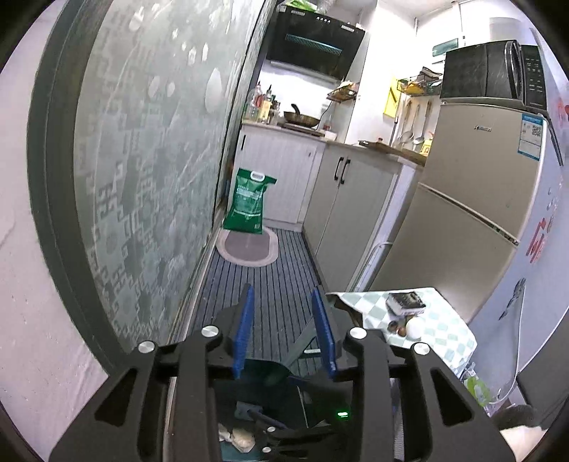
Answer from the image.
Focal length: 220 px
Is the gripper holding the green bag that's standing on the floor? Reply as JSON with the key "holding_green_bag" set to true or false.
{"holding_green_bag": false}
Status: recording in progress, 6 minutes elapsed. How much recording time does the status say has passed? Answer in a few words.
6 minutes
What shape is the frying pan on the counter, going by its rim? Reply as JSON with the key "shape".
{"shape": "round"}
Could you estimate how far the green bag at (249, 202) is from the camera? In inches, please. Reply in plain English.
The estimated depth of the green bag at (249, 202) from the camera is 56.5 inches.
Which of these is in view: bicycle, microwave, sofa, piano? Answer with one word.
Microwave
